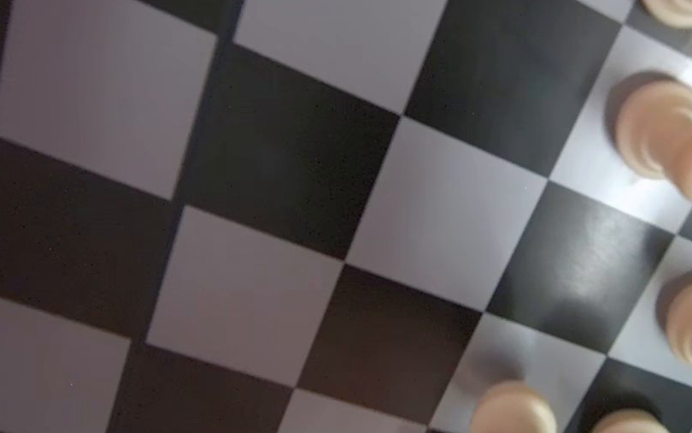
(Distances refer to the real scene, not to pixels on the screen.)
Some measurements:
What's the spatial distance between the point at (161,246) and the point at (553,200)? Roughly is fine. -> 7 cm
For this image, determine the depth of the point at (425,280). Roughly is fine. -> 11 cm
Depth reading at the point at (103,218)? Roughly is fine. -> 11 cm
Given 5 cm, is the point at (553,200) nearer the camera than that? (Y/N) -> N
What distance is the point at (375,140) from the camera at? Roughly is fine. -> 10 cm
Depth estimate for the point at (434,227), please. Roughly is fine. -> 10 cm
